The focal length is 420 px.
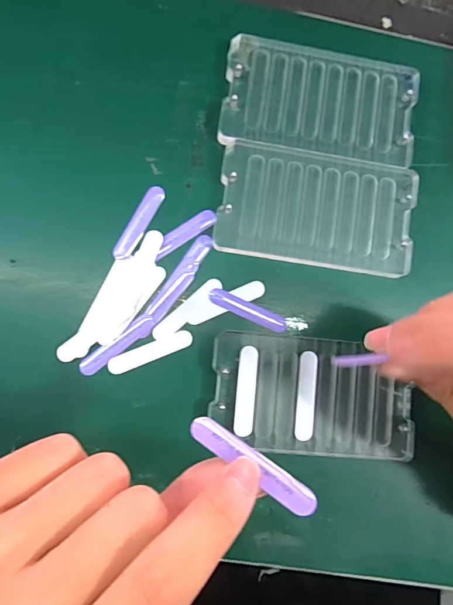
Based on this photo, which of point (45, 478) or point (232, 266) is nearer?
point (45, 478)

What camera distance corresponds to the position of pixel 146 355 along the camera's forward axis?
251 mm

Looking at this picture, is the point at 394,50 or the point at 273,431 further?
the point at 394,50

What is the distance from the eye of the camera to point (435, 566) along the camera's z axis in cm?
25.5

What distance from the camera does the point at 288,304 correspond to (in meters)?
0.260

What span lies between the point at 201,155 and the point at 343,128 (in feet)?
0.299

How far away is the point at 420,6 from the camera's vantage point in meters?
0.286

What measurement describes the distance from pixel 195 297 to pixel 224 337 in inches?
1.19

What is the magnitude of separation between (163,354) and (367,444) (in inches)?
5.22

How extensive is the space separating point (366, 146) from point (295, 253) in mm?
83

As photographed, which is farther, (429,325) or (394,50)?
(394,50)

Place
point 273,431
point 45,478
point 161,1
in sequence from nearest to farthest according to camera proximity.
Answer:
point 45,478
point 273,431
point 161,1

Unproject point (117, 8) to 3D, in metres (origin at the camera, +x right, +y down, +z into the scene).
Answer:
(-0.070, -0.189, 0.270)

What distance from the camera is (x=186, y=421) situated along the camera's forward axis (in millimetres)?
250

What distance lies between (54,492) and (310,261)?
180 millimetres

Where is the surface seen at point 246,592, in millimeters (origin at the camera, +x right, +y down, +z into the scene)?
(14, 207, 300)

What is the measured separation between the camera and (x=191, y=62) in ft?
0.884

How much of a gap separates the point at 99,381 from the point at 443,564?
0.775ft

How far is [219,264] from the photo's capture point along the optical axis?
25.7 cm

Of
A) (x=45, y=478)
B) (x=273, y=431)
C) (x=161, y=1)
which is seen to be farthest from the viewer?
(x=161, y=1)

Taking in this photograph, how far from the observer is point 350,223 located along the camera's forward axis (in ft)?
0.848

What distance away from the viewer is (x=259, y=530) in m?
0.248

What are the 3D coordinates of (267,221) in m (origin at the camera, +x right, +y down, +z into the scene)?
(0.025, -0.049, 0.254)
